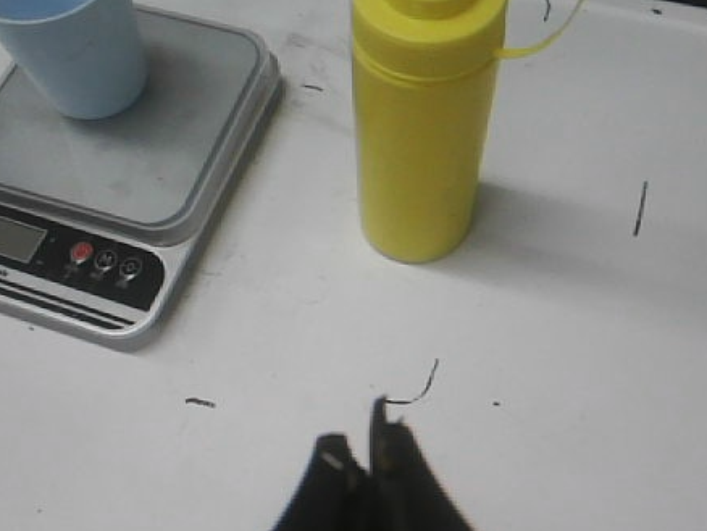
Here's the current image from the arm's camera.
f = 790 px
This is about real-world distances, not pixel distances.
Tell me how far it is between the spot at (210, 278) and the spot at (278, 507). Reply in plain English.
The distance is about 5.1in.

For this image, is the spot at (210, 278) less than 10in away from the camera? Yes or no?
no

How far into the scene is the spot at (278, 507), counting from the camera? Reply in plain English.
Close to 14.7in.

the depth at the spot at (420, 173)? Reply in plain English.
Around 14.1in.

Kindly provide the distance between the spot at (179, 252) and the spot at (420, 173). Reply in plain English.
My estimate is 5.5in.

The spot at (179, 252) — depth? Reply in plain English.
It's about 16.5in away.

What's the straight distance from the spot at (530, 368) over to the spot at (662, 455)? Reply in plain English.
Roughly 2.9in in a straight line.

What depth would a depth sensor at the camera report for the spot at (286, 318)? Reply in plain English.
Its depth is about 16.5in.

